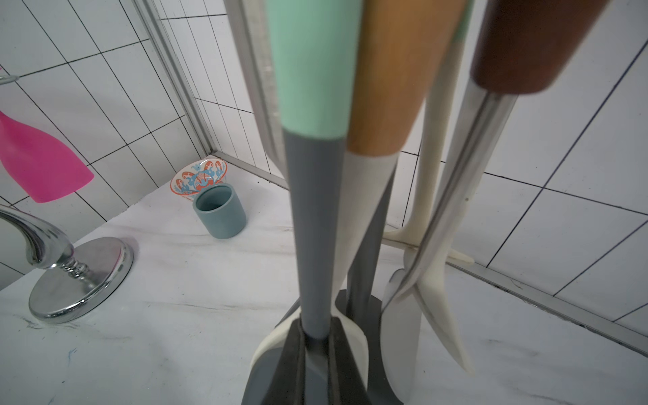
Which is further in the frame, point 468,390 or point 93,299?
point 93,299

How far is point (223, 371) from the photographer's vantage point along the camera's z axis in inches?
11.24

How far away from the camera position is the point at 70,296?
0.363 meters

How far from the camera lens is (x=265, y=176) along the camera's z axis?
0.569 metres

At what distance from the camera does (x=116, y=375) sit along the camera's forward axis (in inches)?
11.63

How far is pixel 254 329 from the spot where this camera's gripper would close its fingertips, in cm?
26.2

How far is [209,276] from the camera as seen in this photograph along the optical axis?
382 mm

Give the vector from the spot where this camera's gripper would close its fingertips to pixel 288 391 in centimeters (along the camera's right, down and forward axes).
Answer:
(-0.8, -0.4, -3.5)

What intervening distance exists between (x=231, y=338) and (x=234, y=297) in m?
0.055

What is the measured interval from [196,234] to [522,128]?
0.513m

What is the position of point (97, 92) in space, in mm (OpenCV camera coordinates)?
(-457, -215, 475)

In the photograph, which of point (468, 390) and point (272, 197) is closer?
point (468, 390)

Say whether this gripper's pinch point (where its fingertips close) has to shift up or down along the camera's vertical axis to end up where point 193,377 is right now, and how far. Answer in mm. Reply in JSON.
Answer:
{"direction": "down", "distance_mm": 155}

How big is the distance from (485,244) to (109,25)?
0.784 metres

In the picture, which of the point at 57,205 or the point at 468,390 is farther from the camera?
the point at 57,205

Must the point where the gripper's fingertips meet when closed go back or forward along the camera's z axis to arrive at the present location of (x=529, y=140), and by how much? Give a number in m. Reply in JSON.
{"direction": "forward", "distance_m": 0.138}

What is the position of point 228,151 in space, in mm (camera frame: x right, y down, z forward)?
(-250, -138, 657)

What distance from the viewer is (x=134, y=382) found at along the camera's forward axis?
0.287 m

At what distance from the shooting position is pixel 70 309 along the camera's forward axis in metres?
0.352

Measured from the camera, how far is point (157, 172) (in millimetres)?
619

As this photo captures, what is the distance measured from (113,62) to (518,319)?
825 millimetres

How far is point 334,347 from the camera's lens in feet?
0.247

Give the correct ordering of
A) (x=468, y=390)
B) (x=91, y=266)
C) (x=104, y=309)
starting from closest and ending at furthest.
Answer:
(x=468, y=390) < (x=104, y=309) < (x=91, y=266)

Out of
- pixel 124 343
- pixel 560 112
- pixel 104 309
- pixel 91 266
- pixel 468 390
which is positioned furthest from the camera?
pixel 91 266

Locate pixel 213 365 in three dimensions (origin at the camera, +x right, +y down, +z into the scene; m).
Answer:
(-0.130, 0.196, 0.291)

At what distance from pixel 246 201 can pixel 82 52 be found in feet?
1.352

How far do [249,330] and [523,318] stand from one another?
358 millimetres
